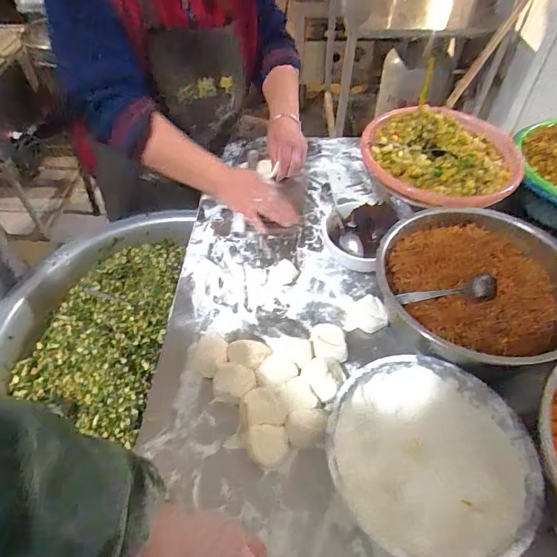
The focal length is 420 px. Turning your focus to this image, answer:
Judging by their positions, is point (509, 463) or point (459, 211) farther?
point (459, 211)

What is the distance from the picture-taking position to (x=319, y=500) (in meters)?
0.477

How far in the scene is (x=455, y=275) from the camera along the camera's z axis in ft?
1.956

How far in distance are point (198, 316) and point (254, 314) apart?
0.087 meters

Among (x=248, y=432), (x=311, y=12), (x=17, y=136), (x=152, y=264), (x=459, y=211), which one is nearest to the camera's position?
(x=248, y=432)

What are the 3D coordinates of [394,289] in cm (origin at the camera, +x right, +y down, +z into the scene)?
(16.3, 1.5, 58.8)

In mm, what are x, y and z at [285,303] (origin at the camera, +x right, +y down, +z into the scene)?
(11, 39, 666)

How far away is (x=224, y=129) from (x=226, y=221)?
10.31 inches

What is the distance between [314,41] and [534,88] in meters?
1.201

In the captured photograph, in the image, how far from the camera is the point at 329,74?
2.653 meters

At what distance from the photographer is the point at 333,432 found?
46.3cm

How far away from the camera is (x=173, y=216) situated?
1051 millimetres

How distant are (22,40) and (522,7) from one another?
1925 mm

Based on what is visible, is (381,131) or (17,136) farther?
(17,136)

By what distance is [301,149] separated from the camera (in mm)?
856

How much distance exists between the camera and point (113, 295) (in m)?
1.011

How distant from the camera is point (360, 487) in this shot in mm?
439

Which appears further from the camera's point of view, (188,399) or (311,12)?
(311,12)

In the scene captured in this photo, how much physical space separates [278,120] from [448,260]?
44.9 centimetres

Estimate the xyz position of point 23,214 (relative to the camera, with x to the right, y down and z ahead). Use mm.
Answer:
(-1285, -321, 2103)

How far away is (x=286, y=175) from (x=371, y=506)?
64.5cm

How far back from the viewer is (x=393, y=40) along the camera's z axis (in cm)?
181.3

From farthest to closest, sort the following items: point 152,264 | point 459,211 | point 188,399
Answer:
point 152,264
point 459,211
point 188,399
